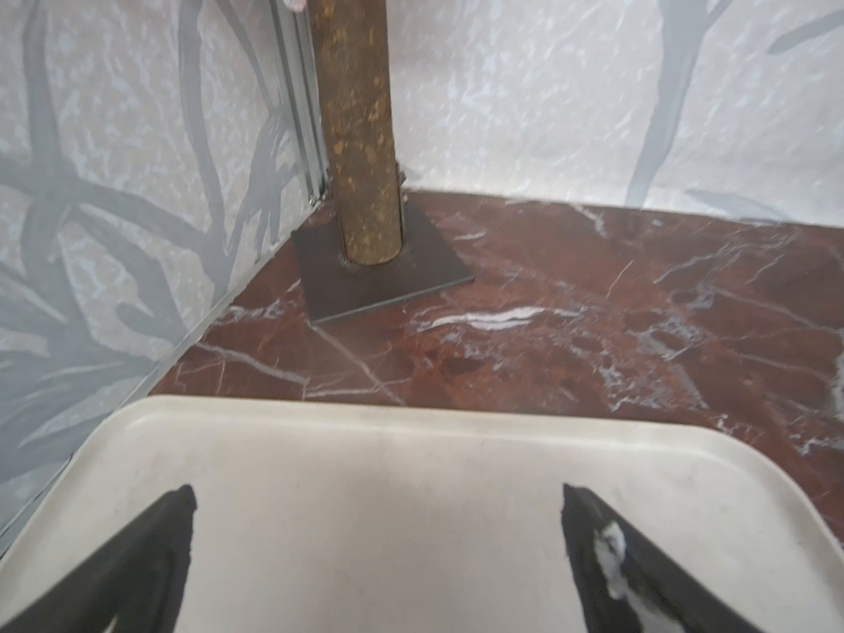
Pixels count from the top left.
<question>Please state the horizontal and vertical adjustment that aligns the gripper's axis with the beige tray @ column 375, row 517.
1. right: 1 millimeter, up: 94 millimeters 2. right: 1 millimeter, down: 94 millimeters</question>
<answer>2</answer>
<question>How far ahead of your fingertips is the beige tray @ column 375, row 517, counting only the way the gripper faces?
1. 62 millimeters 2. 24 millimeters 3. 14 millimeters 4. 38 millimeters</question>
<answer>1</answer>
